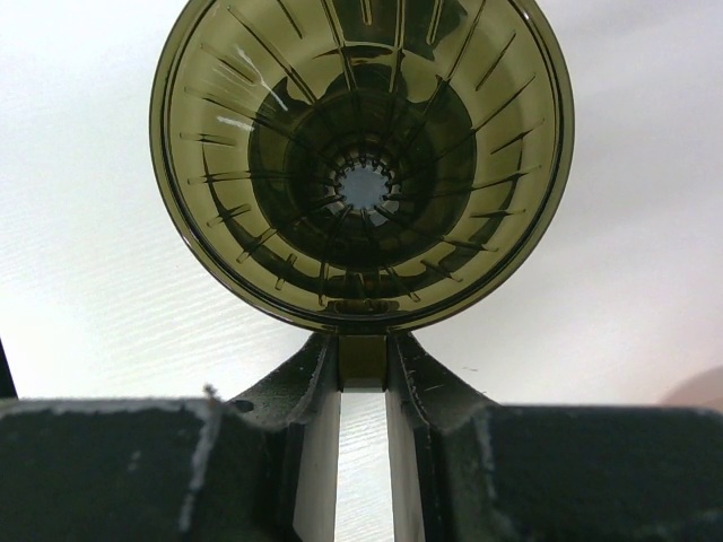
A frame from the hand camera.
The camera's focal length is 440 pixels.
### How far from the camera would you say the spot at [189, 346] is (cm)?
31.2 cm.

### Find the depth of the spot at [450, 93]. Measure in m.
0.141 m.

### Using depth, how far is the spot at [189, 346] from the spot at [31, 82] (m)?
0.221 m.

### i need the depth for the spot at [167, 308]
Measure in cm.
31.2 cm.

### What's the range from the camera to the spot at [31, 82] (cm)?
31.4 cm.

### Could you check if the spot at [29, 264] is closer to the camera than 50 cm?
Yes.

